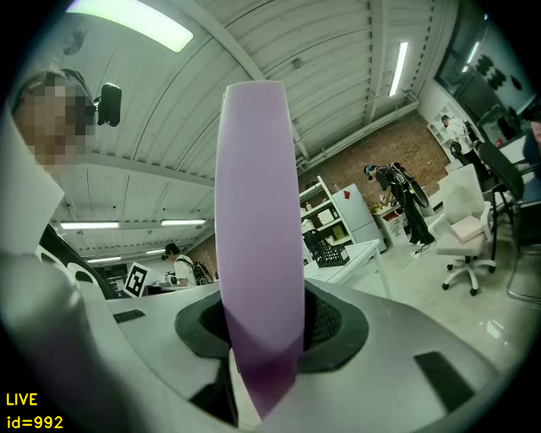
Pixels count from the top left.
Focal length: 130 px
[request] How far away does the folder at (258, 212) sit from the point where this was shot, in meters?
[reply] 0.07
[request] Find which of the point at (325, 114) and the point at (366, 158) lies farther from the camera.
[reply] point at (366, 158)
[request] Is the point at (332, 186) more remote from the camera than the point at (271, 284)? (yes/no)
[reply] yes
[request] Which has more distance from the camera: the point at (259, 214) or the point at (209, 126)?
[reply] point at (209, 126)
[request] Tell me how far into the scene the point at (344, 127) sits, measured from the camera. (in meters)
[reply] 2.72
